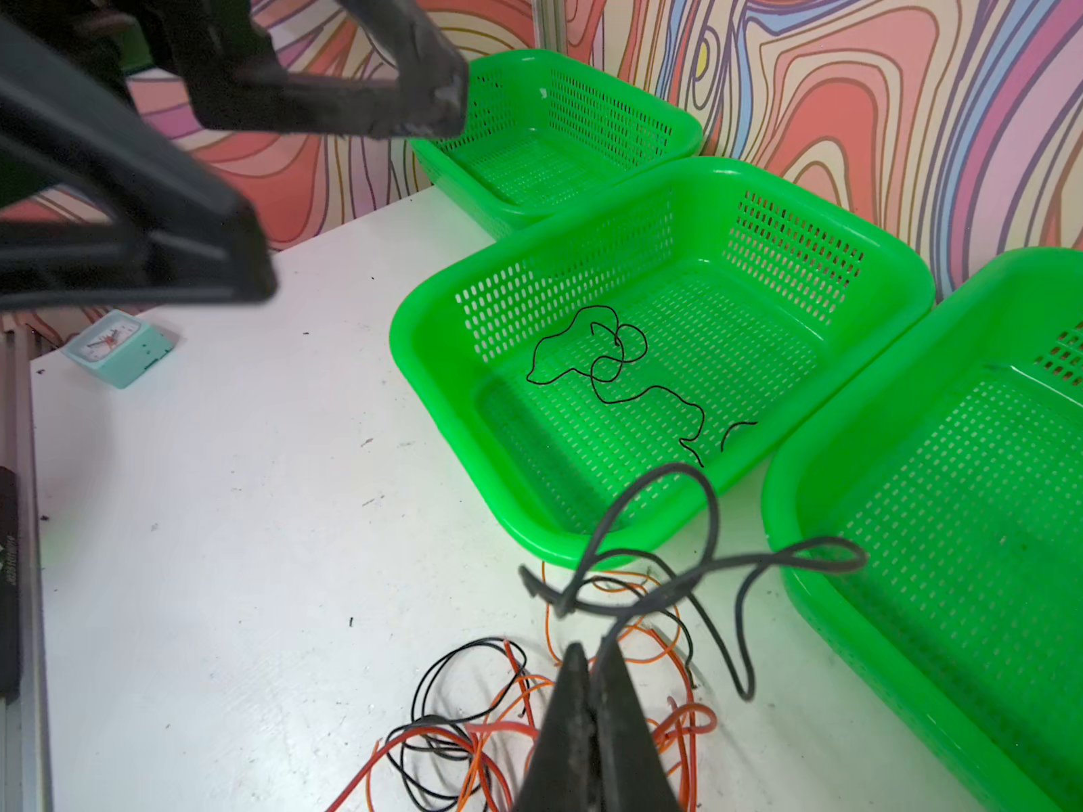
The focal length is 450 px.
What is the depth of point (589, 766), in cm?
6.4
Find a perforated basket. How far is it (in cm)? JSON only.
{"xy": [568, 130], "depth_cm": 67.7}
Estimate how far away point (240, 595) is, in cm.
32.4
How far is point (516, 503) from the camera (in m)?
0.25
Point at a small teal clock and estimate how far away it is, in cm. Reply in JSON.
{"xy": [121, 345], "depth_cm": 43.5}
